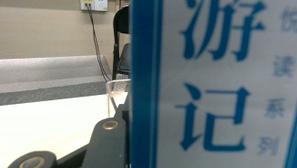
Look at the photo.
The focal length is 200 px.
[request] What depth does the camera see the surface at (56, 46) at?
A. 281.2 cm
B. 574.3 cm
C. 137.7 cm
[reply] C
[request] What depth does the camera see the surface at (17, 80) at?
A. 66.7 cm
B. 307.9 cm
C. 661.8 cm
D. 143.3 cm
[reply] D
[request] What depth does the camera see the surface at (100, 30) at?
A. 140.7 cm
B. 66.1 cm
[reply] A
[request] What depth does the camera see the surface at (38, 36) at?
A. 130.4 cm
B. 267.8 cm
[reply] A
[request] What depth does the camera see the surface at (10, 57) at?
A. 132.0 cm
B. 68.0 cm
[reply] A
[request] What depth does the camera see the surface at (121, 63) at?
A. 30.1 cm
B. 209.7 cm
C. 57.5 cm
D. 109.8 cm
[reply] D
